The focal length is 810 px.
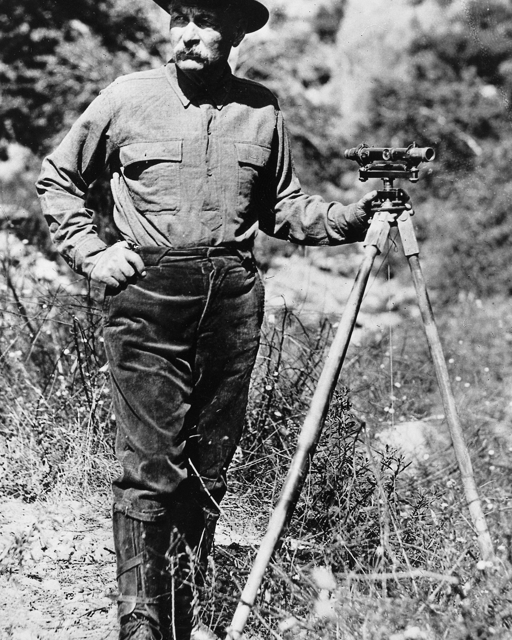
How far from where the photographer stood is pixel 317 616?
98.5 inches

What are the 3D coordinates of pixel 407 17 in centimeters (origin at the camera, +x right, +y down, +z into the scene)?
(146, -292, 780)

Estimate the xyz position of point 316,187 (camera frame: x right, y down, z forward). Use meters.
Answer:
(0.51, -1.11, 6.76)

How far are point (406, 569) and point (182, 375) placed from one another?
103 centimetres

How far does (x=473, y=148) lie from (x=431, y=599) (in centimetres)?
635

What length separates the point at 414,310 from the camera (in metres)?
7.35

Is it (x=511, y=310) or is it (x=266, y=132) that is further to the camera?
(x=511, y=310)

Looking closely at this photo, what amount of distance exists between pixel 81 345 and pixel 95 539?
3.96 ft

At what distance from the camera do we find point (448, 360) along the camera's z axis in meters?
5.45

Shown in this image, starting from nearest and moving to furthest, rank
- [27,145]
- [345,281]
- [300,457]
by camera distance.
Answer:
[300,457] < [27,145] < [345,281]

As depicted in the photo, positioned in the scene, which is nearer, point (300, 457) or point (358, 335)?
point (300, 457)

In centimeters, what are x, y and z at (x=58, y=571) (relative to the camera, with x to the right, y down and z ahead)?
(-78, 99, 318)

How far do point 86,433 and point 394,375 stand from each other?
2.02m

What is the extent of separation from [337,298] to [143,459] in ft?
14.2

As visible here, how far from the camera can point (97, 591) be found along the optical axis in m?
3.08

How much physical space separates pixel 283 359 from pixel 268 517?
1013 millimetres

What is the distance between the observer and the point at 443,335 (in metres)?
6.23

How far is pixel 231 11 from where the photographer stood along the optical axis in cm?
266

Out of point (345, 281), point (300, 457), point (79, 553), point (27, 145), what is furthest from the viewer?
point (345, 281)

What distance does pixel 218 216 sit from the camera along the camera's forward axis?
2.60 metres

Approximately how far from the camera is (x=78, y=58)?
5.15 m

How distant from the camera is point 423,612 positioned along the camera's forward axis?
2372 mm
